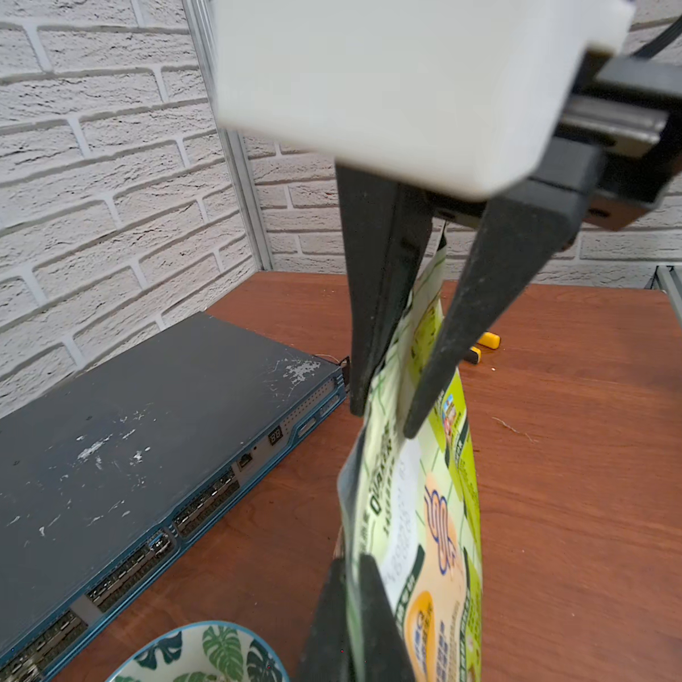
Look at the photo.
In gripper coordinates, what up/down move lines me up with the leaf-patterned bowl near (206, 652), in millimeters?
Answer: It's 157 millimeters down in the gripper's frame.
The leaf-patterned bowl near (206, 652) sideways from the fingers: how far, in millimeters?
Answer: Close to 86 millimeters to the left.
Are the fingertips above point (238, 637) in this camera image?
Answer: Yes.
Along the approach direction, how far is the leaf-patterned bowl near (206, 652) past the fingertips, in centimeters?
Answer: 6 centimeters or so.
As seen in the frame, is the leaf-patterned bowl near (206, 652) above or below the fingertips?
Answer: The leaf-patterned bowl near (206, 652) appears below the fingertips in the frame.
